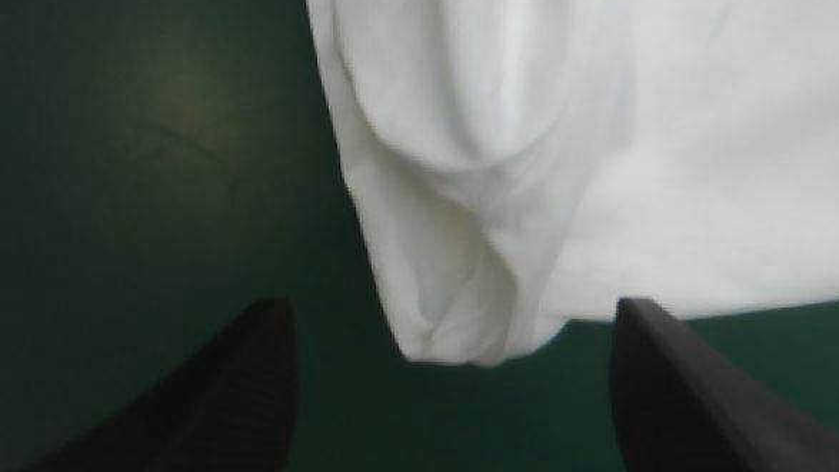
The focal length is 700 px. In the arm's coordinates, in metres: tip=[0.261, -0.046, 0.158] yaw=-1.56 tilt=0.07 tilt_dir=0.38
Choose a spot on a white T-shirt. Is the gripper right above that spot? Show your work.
White T-shirt: at (618, 75)
Spot straight below the gripper: (462, 197)
Error right in the image ~ 0.042 m
Error up in the image ~ 0.031 m
Image right, in the arm's axes = (cos(yaw), sin(yaw)) = (cos(-1.56), sin(-1.56)) = (0.011, -1.000)
Image up, in the arm's axes = (-sin(yaw), cos(yaw)) = (1.000, 0.011)
Move = error right * image right + error up * image up = 0.042 * (0.011, -1.000) + 0.031 * (1.000, 0.011) = (0.031, -0.042) m
New position = tip + move = (0.261, -0.046) + (0.031, -0.042) = (0.292, -0.088) m
Distance to move = sqrt(0.031**2 + (-0.042)**2) = 0.052 m
Lined up (within 0.02 m)? 0.052 >= 0.02, so no
